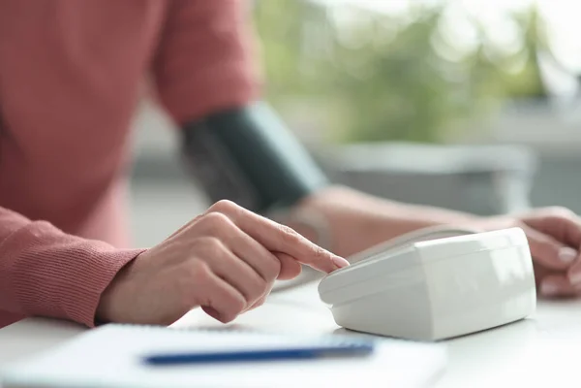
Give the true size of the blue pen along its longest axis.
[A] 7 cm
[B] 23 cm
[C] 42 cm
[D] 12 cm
[D]
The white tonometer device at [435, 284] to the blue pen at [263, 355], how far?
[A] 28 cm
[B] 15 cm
[B]
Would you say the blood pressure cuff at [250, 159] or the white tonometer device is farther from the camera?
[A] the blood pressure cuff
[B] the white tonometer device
[A]
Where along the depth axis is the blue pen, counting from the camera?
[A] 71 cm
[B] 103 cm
[A]
